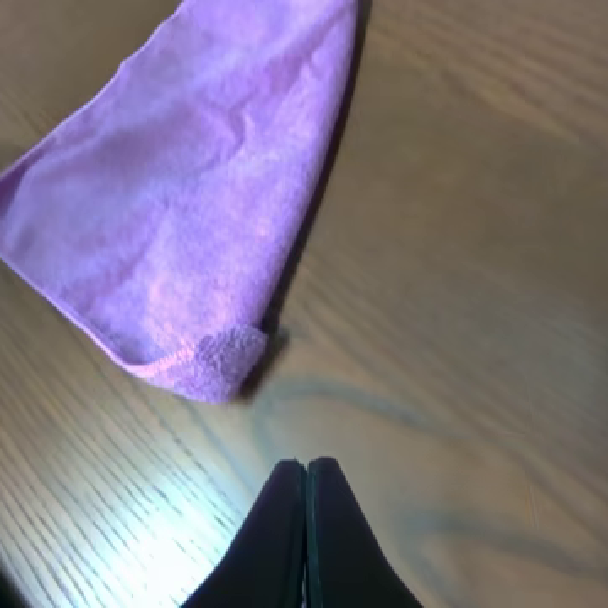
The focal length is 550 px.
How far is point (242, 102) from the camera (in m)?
0.366
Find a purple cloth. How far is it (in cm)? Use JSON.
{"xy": [142, 213], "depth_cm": 35.3}
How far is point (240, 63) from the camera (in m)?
0.378
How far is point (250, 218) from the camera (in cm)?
32.3
